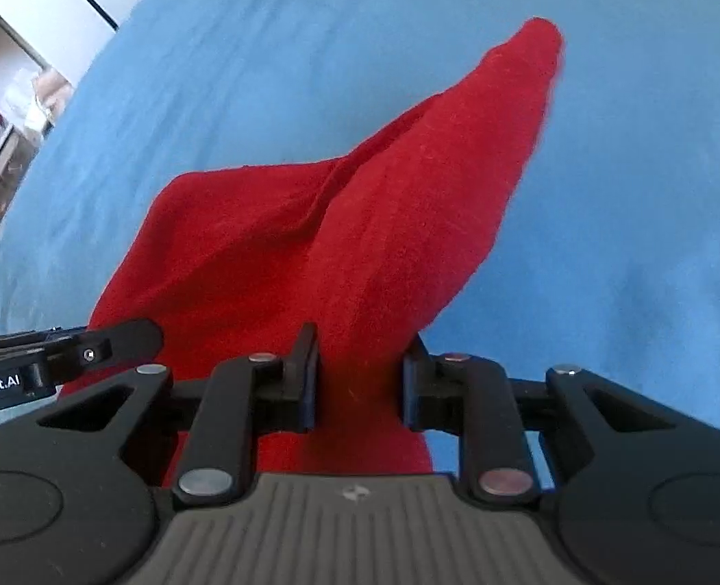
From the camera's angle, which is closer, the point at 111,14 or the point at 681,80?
the point at 681,80

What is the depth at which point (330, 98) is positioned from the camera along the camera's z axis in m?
0.407

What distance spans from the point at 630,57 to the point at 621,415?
303mm

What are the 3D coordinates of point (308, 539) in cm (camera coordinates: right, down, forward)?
(-0.6, 2.8, 5.3)

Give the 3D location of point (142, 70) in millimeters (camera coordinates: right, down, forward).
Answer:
(-323, -320, 654)

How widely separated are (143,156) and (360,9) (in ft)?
0.936

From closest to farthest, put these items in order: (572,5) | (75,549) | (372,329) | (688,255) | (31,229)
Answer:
(75,549), (372,329), (688,255), (572,5), (31,229)

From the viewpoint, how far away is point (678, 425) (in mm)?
67

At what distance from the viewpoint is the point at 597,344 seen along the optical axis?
0.228 meters

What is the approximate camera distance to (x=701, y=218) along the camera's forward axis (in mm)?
222

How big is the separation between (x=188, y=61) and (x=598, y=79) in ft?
1.673

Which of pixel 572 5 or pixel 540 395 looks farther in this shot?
pixel 572 5

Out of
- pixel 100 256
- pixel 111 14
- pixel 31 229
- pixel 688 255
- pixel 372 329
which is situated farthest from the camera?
pixel 111 14

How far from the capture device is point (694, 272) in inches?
8.47

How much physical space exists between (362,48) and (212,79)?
0.672ft

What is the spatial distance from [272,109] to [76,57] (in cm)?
73.5

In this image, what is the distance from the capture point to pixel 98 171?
558 millimetres

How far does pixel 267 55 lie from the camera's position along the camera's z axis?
49.8 cm

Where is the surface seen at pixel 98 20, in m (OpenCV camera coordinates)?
(-0.579, -0.579, 0.895)

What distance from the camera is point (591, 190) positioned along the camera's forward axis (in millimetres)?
261

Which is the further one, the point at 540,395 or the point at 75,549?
the point at 540,395

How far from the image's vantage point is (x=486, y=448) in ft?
0.227

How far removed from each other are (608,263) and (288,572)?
23.9 centimetres
